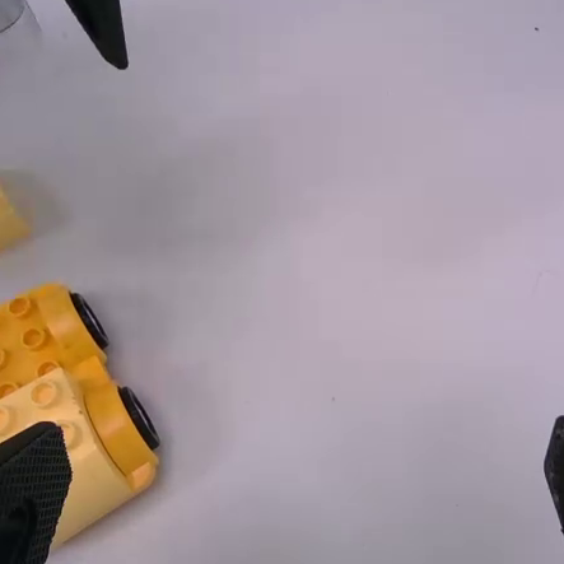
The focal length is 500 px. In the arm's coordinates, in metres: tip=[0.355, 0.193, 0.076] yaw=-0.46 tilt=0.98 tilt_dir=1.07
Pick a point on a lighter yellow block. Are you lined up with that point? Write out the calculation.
Lighter yellow block: at (52, 397)
Spot straight below the gripper: (289, 502)
Offset right in the picture ≈ -0.081 m
Offset up in the picture ≈ 0.029 m
Picture right, in the arm's axes = (cos(yaw), sin(yaw)) = (cos(-0.46), sin(-0.46)) = (0.896, -0.444)
Picture up, in the arm's axes = (-sin(yaw), cos(yaw)) = (0.444, 0.896)
Move = offset right × picture right + offset up × picture up = -0.081 × (0.896, -0.444) + 0.029 × (0.444, 0.896) = (-0.060, 0.062) m
Target = tip + move = (0.355, 0.193) + (-0.060, 0.062) = (0.295, 0.255) m
Distance to move = √((-0.060)² + 0.062²) = 0.086 m
Lined up (within 0.02 m)? 0.086 ≥ 0.02, so no
